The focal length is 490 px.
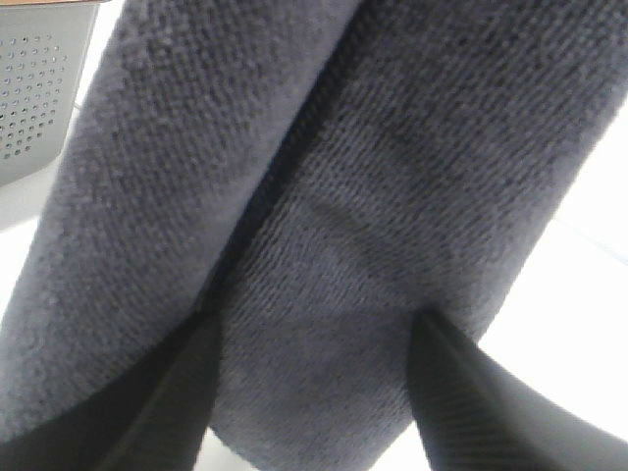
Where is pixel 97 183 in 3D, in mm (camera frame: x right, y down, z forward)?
(-38, -6, 86)

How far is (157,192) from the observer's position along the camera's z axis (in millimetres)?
87

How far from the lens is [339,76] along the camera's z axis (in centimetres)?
9.4

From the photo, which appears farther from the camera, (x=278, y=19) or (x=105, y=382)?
(x=105, y=382)

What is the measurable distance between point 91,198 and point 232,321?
0.042 meters

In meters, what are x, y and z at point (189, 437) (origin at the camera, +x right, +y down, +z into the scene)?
(-0.024, 0.042, 0.095)

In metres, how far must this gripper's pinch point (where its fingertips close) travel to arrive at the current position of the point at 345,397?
0.016

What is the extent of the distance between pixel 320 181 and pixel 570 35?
52 mm

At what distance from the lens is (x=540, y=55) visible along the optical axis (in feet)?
0.292

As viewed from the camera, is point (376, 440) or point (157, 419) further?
point (376, 440)

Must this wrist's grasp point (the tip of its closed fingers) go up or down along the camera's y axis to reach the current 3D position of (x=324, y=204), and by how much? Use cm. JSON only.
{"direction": "up", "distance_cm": 3.4}

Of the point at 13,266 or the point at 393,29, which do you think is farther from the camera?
the point at 13,266

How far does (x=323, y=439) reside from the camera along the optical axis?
128 millimetres

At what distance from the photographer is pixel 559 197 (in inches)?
4.05

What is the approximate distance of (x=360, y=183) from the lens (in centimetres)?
10.1

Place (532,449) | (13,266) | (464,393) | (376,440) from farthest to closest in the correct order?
1. (13,266)
2. (376,440)
3. (464,393)
4. (532,449)

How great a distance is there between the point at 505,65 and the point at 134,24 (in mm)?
64

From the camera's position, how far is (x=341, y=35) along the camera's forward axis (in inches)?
3.62

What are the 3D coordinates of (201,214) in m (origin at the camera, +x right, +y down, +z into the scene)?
(-0.021, -0.001, 0.090)

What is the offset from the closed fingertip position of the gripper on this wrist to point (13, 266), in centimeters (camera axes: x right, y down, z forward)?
(-21.6, 0.3, 23.6)

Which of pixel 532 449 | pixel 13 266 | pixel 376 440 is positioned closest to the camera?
pixel 532 449

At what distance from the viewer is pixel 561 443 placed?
2.63 inches

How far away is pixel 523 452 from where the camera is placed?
0.065 m

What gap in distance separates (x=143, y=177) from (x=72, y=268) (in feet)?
0.077

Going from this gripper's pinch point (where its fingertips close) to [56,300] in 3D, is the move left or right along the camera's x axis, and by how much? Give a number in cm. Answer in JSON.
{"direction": "left", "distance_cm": 4.9}
